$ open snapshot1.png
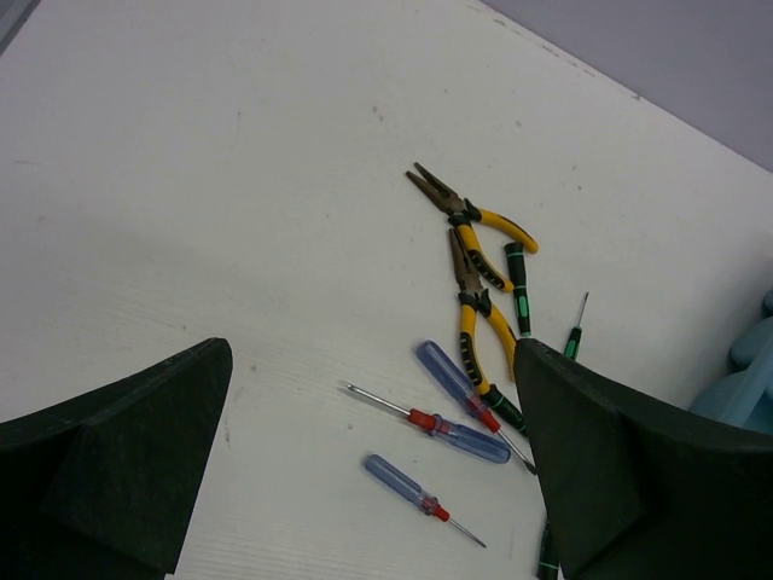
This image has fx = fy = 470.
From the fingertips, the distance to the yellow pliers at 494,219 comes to 15 inches.
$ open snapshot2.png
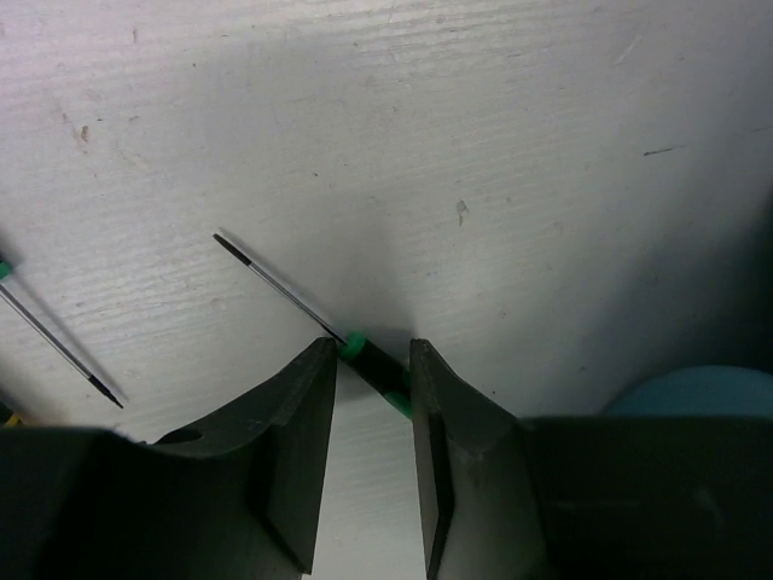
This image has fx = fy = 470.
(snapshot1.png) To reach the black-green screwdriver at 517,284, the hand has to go right.
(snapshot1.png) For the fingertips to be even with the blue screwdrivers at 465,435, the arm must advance 3 inches.
